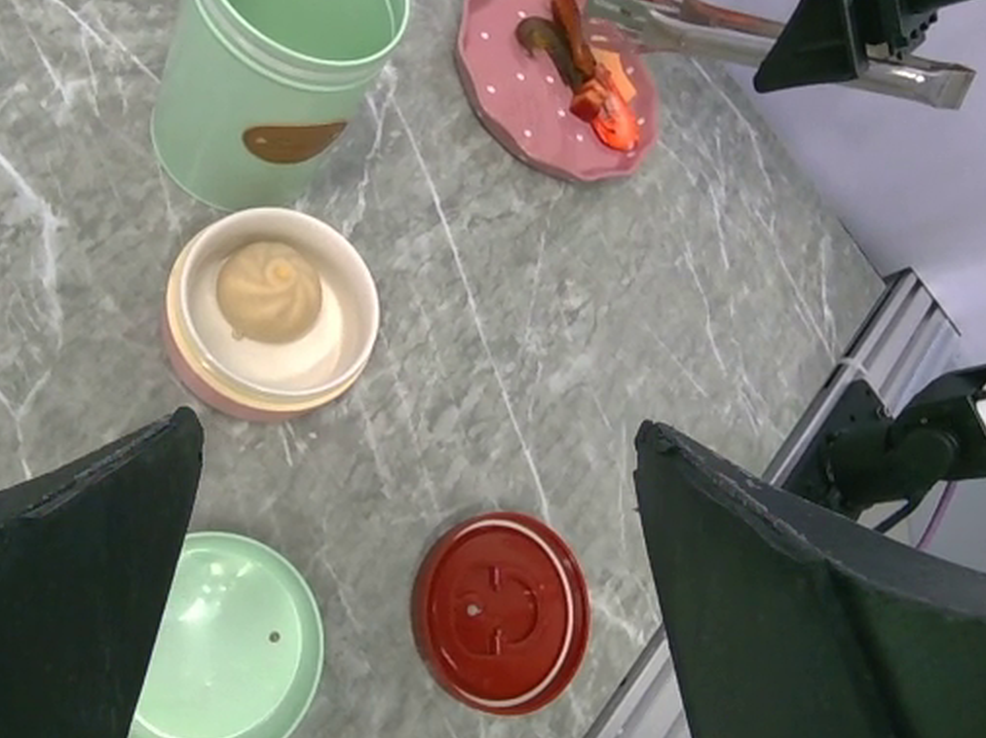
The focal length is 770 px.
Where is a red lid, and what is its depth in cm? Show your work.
Position in the image: (501, 614)
Opposite edges: (500, 513), (500, 713)
Apparent size = 713 − 513 = 200 px
Real size ≈ 11.6 cm
Depth = focal length × real size ÷ apparent size = 770 × 11.6 ÷ 200 = 44.7 cm
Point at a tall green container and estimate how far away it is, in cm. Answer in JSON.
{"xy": [295, 8], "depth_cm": 43.3}
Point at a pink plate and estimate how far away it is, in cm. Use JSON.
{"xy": [519, 98], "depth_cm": 60.6}
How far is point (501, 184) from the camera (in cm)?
58.2
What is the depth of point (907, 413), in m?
0.567
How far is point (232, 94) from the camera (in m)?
0.372
